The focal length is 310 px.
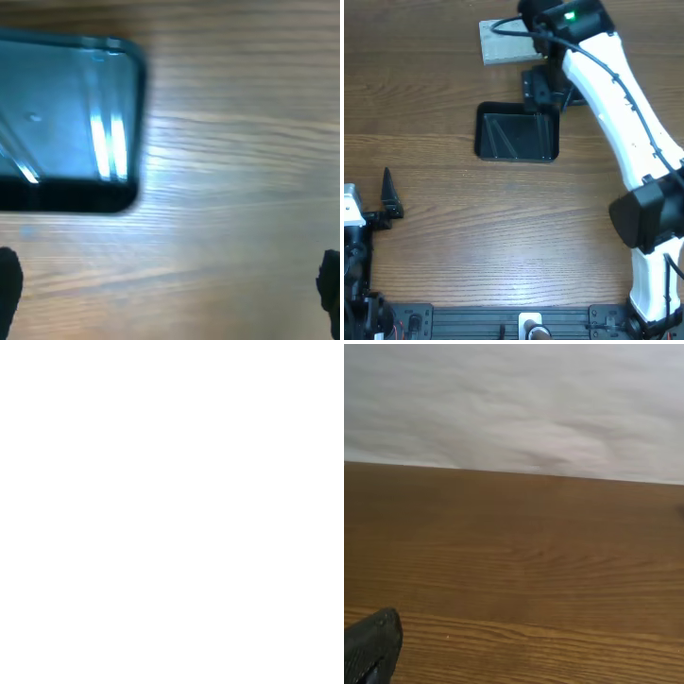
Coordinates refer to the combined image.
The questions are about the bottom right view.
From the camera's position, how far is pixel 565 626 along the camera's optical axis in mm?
302

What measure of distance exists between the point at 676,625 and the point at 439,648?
9.22 inches

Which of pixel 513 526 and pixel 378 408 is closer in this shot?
pixel 513 526

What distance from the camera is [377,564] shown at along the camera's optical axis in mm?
401

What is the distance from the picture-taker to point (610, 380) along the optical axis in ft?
1.73

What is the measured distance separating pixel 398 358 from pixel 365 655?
62.7 cm

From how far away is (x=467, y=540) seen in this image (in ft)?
1.44

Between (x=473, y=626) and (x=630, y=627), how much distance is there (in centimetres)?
15.7

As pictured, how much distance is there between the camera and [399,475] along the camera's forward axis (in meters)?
0.65

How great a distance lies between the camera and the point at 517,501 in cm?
54.0

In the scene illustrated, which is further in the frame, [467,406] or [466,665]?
[467,406]

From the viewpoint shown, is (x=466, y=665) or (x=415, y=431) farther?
(x=415, y=431)

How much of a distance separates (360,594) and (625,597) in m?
0.29

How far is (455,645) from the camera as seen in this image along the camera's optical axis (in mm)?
291

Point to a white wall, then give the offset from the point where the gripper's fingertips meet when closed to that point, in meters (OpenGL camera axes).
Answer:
[535, 401], offset (0.030, 0.249, -0.480)

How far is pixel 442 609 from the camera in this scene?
331mm

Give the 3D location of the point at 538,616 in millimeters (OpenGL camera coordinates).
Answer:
(26, -106, -316)

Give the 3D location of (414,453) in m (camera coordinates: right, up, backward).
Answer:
(-0.210, 0.128, -0.682)
